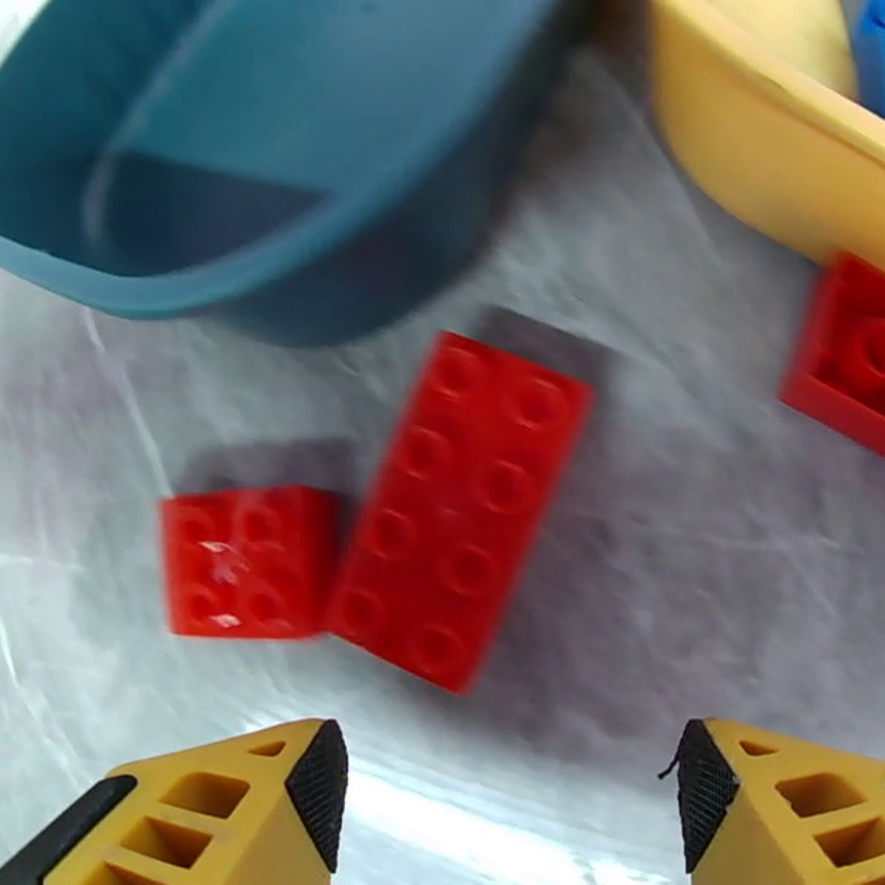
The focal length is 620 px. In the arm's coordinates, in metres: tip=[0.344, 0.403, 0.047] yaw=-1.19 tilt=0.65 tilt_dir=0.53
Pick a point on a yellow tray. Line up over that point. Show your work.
Yellow tray: pixel (839, 175)
Spot straight below the gripper: (535, 698)
Offset right in the picture ≈ 0.058 m
Offset up in the picture ≈ 0.094 m
Picture right, in the arm's axes = (cos(yaw), sin(yaw)) = (cos(-1.19), sin(-1.19)) = (0.372, -0.928)
Picture up, in the arm's axes = (-sin(yaw), cos(yaw)) = (0.928, 0.372)
Move = offset right × picture right + offset up × picture up = 0.058 × (0.372, -0.928) + 0.094 × (0.928, 0.372) = (0.109, -0.019) m
Target = tip + move = (0.344, 0.403) + (0.109, -0.019) = (0.453, 0.384) m
Distance to move = √(0.109² + (-0.019)²) = 0.111 m
Lined up before the move (within 0.02 m)? 0.111 ≥ 0.02, so no
